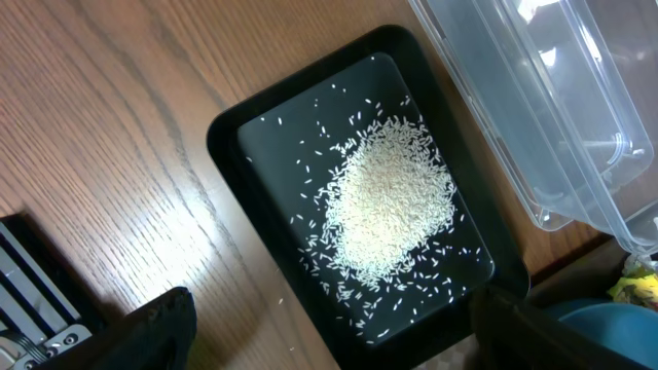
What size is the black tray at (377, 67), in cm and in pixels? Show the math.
True size ≈ 29.1 cm
Opposite edges: (299, 72), (449, 345)
Apparent size = √((449 − 299)² + (345 − 72)²) = 311 px
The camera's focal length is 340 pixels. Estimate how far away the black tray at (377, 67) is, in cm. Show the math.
Depth = focal length × true size ÷ apparent size = 340 × 29.1 ÷ 311 = 31.8 cm
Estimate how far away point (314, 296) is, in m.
0.315
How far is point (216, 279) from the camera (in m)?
0.308
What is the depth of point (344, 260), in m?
0.314
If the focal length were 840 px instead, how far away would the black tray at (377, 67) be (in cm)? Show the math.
Depth = focal length × true size ÷ apparent size = 840 × 29.1 ÷ 311 = 78.6 cm
